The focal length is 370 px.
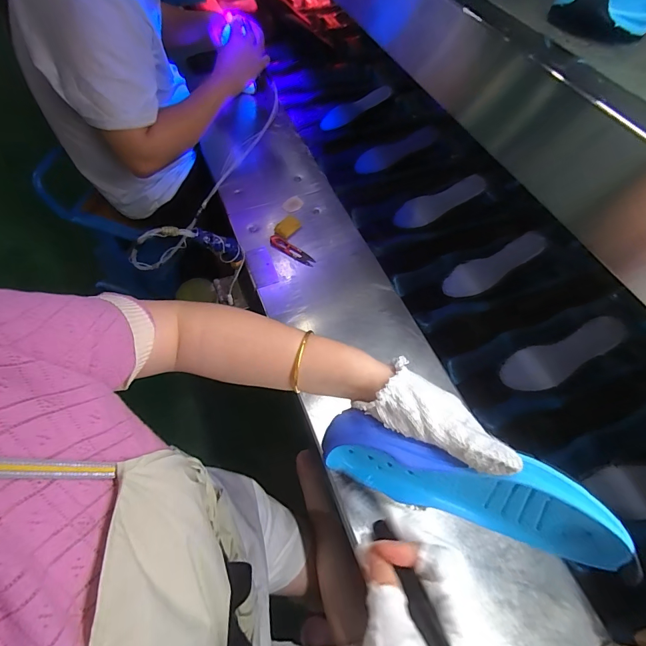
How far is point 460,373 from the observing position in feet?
2.253

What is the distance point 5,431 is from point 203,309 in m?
0.190

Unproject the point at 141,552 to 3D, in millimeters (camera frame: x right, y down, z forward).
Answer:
(-112, 137, 241)

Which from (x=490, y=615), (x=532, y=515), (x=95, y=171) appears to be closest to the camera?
(x=532, y=515)

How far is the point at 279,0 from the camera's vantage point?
119.0cm

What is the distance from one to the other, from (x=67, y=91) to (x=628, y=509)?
1.090m

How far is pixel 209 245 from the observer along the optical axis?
1.952 feet

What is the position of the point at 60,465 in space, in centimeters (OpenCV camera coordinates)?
(-15.1, 7.9, 21.6)

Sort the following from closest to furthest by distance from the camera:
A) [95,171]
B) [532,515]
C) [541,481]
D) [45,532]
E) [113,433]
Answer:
[45,532], [113,433], [541,481], [532,515], [95,171]

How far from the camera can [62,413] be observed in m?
0.225

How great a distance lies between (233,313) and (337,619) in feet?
1.715

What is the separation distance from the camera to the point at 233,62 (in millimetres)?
725

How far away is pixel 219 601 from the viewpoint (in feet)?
0.991

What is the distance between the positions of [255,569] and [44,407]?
41.8 centimetres

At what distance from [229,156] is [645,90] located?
715 mm

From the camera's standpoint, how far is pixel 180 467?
30.0cm

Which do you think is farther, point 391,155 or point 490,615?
point 391,155

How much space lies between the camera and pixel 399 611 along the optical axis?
254 millimetres

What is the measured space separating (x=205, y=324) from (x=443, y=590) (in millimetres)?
266

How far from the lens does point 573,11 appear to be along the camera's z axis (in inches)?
13.42

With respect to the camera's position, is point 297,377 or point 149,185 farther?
point 149,185

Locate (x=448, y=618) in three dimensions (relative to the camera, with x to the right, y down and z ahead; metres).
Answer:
(0.075, 0.176, 0.257)

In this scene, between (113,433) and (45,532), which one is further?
(113,433)
